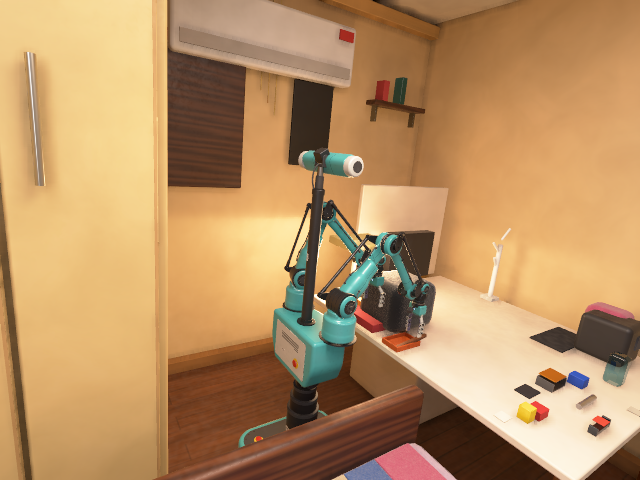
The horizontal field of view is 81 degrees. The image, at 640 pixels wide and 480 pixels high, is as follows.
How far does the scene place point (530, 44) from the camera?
9.025ft

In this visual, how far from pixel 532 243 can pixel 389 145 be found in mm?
1513

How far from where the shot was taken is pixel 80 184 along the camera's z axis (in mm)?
1216

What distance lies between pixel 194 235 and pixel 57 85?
5.554 feet

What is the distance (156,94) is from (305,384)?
4.289ft

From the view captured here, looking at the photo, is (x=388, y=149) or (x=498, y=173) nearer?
(x=498, y=173)

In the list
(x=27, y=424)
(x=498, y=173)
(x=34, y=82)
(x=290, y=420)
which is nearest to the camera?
(x=34, y=82)

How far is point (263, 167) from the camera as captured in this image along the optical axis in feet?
9.56

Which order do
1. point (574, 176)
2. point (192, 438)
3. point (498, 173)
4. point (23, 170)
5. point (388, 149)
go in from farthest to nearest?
point (388, 149) → point (498, 173) → point (574, 176) → point (192, 438) → point (23, 170)

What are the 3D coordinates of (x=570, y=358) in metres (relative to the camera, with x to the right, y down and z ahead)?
(1.410, 0.667, 2.092)

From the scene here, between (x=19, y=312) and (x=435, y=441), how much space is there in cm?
236.7

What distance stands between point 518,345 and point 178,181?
94.39 inches

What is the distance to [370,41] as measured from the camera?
315.1 centimetres

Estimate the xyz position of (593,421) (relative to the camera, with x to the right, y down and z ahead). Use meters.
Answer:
(1.156, 0.767, 1.572)

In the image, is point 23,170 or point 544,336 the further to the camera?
point 544,336

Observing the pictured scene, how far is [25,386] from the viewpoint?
1274 mm

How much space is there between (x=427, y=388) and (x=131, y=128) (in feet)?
7.50

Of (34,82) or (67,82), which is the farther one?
(67,82)

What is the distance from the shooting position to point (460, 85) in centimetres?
326.3

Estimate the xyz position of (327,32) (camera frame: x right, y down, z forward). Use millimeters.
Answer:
(56, -1560, 2794)

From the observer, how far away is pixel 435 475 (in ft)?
4.92

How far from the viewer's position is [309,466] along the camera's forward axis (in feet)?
4.68

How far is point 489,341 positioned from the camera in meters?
2.20
